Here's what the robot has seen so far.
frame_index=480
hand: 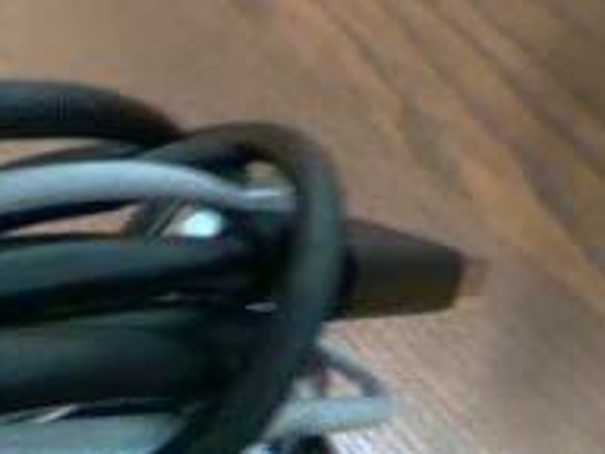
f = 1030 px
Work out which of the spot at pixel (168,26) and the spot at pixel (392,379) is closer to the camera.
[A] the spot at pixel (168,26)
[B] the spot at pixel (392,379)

B

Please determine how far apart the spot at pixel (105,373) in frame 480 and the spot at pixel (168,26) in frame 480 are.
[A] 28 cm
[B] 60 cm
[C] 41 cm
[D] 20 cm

A

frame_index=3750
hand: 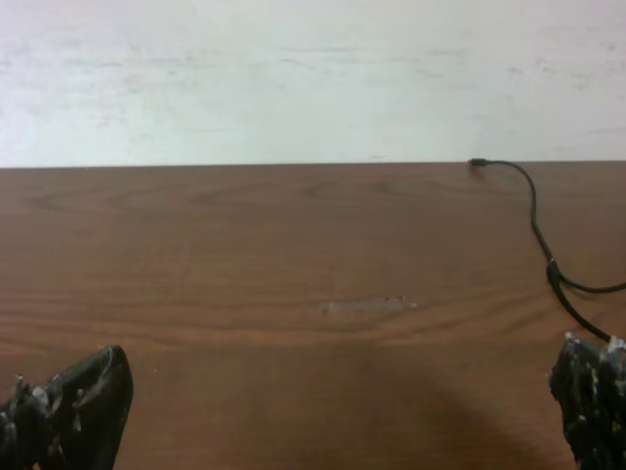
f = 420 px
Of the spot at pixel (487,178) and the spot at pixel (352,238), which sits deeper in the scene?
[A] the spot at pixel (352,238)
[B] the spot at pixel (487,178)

B

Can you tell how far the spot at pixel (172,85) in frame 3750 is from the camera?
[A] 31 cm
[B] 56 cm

B

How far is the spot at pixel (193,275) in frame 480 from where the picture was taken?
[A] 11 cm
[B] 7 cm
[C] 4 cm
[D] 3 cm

A

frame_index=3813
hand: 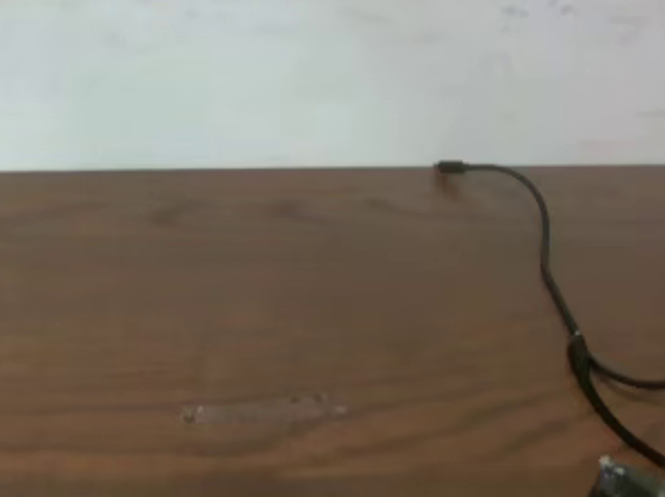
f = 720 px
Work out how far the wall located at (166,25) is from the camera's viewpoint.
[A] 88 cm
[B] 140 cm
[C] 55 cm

C

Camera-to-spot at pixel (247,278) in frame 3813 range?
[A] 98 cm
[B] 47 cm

B

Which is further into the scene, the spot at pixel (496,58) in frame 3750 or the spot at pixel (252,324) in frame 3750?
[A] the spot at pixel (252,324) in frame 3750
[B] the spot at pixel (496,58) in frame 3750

B

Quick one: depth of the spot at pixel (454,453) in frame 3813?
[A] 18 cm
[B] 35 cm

B

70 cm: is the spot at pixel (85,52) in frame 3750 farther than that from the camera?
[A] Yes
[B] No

B

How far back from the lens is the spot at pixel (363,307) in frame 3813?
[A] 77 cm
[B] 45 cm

B

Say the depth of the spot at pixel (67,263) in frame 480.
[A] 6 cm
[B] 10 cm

B

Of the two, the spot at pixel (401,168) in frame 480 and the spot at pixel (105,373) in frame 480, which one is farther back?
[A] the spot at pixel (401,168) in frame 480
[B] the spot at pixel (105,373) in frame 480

A

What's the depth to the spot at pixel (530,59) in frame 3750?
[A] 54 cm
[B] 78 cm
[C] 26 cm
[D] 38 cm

A

